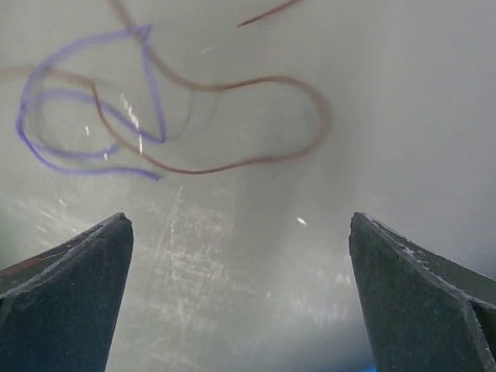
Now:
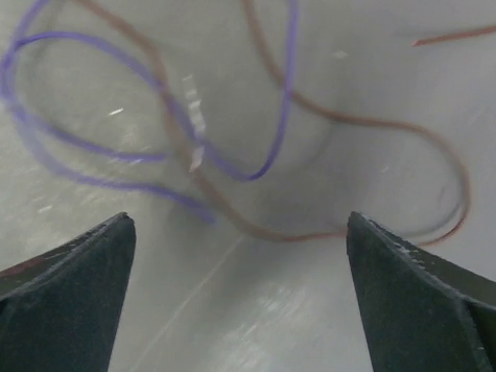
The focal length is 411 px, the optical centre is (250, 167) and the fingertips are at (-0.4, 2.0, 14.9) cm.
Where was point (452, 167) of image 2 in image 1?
[306, 96]
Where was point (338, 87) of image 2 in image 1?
[212, 69]
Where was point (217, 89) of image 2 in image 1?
[140, 96]
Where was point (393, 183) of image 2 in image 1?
[269, 118]
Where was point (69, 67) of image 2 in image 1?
[56, 113]
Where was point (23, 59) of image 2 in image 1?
[30, 115]
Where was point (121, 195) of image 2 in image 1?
[102, 180]
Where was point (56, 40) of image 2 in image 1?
[45, 98]
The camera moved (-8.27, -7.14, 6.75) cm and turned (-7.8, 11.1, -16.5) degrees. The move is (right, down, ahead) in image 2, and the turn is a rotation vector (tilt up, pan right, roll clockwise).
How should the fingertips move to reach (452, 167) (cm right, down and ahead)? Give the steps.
In image 1: (306, 96)
Lens distortion: small
With the camera's turn undone = (306, 96) rotated by (7.8, -11.1, 16.5) degrees = (254, 46)
Parallax in x = 254 - 452 = -198 px
Pixels from centre = 254 - 250 = 4 px
Depth = (focal length * move right - pixels from centre * move ahead) / parallax = (411 * (-8.27) - 4 * 6.75) / (-198) = (-3398.97 - 27) / (-198) = -3425.97 / (-198) = 17.3 cm
Right of the camera = (x - centre x) * depth / focal length = (452 - 250) * 17.3 / 411 = 8.5 cm
Down from the camera = (y - centre y) * depth / focal length = (167 - 167) * 17.3 / 411 = 0.0 cm
Offset = (right, down, depth) - fingertips = (8.5, 0.0, 17.3) - (-0.4, 2.0, 14.9) = (8.9, -2.0, 2.4) cm
Between the fingers? no
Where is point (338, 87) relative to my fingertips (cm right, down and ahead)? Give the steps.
In image 1: (212, 69)
Lens distortion: small
With the camera's turn undone = (212, 69) rotated by (7.8, -11.1, 16.5) degrees = (167, -15)
Parallax in x = 167 - 338 = -171 px
Pixels from centre = 167 - 250 = -83 px
Depth = (focal length * move right - pixels from centre * move ahead) / parallax = (411 * (-8.27) - (-83) * 6.75) / (-171) = (-3398.97 - (-560.25)) / (-171) = -2838.72 / (-171) = 16.6 cm
Right of the camera = (x - centre x) * depth / focal length = (338 - 250) * 16.6 / 411 = 3.6 cm
Down from the camera = (y - centre y) * depth / focal length = (87 - 167) * 16.6 / 411 = -3.2 cm
Offset = (right, down, depth) - fingertips = (3.6, -3.2, 16.6) - (-0.4, 2.0, 14.9) = (4.0, -5.2, 1.7) cm
Between the fingers? no
